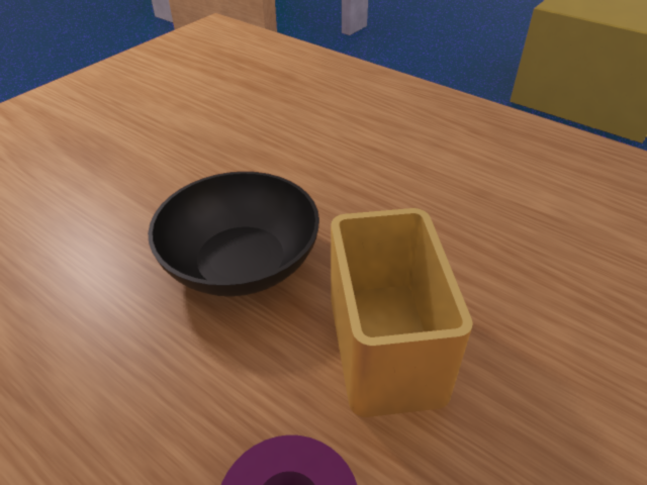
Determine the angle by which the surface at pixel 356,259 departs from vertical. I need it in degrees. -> 0°
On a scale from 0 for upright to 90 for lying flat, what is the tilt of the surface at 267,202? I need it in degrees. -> 37°
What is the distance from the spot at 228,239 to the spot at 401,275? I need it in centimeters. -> 13.8 centimeters
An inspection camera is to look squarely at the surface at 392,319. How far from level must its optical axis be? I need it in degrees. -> 90°
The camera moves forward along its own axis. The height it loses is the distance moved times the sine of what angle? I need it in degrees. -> 44°
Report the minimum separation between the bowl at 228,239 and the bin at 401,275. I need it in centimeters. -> 1.8 centimeters
